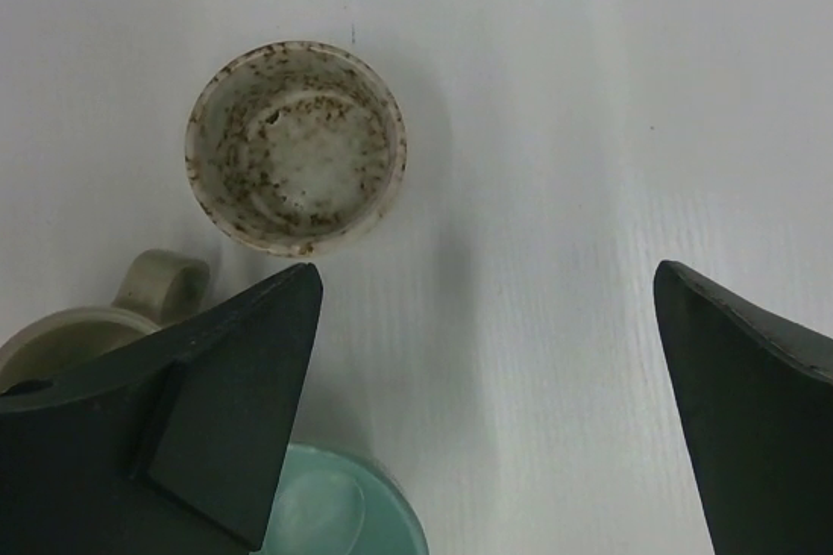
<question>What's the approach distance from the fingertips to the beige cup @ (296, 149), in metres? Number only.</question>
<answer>0.080</answer>
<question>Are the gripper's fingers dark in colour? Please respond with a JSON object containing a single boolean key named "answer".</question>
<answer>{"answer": true}</answer>
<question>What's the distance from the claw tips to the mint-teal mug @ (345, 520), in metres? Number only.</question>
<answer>0.132</answer>
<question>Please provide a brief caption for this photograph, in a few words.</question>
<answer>Gripper above cups on a white surface</answer>
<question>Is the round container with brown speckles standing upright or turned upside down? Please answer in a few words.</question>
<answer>Standing upright</answer>
